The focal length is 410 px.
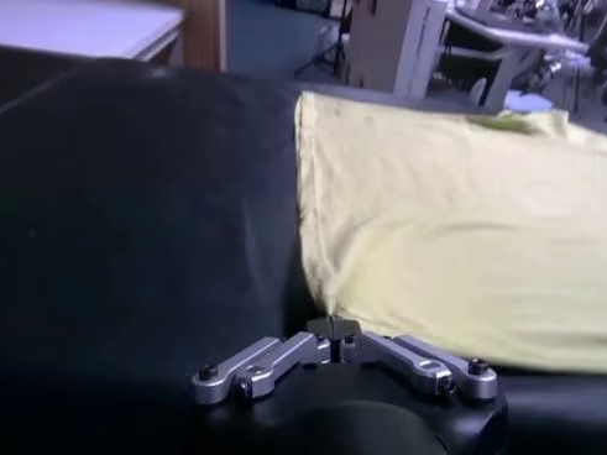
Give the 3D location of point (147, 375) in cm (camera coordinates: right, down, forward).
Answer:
(-8.9, 8.5, 23.4)

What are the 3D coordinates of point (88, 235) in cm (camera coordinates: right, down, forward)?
(-16.9, 0.6, 32.2)

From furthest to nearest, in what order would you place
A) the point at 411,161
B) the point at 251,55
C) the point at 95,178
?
the point at 251,55
the point at 411,161
the point at 95,178

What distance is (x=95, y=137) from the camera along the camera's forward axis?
1.484ft

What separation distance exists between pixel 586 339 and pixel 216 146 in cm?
39.7

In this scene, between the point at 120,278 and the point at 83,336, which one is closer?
the point at 83,336

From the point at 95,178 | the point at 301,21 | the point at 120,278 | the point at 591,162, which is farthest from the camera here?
the point at 301,21

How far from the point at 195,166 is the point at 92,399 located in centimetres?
26.0

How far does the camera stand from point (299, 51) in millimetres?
4031

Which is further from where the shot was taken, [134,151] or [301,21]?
[301,21]

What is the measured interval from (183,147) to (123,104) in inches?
5.61

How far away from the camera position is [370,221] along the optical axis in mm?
379

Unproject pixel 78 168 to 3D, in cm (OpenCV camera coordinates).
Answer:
(-21.8, -5.7, 39.8)

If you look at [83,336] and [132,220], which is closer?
[83,336]

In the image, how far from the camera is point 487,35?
136.1cm

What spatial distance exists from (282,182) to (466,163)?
0.244 metres

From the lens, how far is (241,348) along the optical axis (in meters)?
0.256

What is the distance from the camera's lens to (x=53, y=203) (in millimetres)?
350

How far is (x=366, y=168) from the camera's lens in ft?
1.530

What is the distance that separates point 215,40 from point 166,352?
1.045 metres

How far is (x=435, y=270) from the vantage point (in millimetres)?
339

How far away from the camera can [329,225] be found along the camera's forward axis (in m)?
0.370

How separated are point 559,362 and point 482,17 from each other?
1622mm
